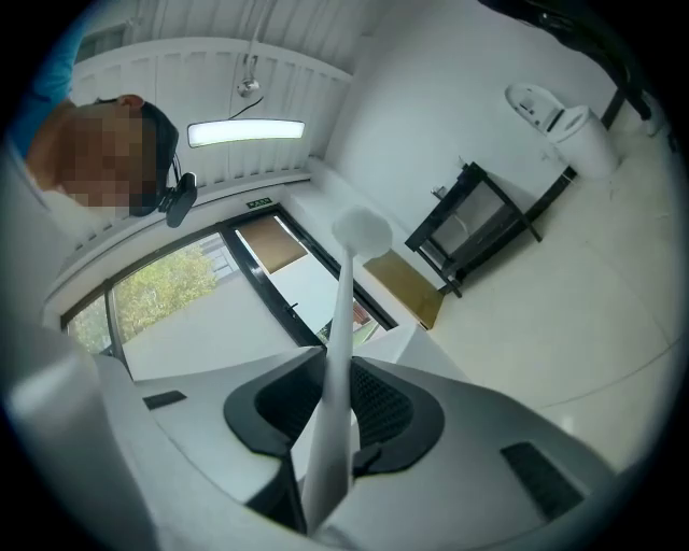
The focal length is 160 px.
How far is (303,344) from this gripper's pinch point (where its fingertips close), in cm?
150.6

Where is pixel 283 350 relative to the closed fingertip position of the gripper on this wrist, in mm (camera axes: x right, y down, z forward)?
(-529, 703, 1266)

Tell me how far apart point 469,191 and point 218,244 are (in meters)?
2.626

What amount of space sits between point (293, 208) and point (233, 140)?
1187 millimetres

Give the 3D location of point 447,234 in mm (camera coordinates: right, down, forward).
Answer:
(1266, -419, 1718)

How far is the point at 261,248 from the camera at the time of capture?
73.27 inches

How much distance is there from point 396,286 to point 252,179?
2288 mm

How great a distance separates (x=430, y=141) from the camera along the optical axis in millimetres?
1343

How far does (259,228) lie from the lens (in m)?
2.015

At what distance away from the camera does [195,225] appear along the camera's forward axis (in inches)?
60.31

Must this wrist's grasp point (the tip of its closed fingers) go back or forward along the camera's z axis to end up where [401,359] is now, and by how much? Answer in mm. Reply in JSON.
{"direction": "forward", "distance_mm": 307}

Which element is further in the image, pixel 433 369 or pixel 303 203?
pixel 303 203

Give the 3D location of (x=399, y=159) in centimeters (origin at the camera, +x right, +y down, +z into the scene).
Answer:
(69.9, -130.5, 166.2)

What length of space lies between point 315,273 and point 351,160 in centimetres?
167.7

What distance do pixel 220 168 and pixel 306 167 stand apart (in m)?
1.384

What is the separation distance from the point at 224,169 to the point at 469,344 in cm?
297.0

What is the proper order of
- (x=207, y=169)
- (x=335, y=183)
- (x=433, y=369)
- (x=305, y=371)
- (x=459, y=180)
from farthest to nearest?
(x=335, y=183)
(x=207, y=169)
(x=459, y=180)
(x=433, y=369)
(x=305, y=371)

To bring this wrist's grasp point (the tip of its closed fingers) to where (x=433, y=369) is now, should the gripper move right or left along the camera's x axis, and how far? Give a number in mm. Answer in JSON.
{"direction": "right", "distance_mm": 297}

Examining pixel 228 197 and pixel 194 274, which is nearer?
pixel 194 274

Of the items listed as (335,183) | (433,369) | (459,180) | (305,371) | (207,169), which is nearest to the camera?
(305,371)

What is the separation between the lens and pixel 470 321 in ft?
3.439

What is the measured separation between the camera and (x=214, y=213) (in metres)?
1.647

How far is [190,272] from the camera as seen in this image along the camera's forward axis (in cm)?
138.9

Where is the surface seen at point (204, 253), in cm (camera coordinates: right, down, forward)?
(-160.4, -18.3, 156.2)

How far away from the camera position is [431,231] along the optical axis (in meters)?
1.399

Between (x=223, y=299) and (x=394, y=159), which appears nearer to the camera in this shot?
(x=223, y=299)

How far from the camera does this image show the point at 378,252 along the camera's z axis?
21.8 cm
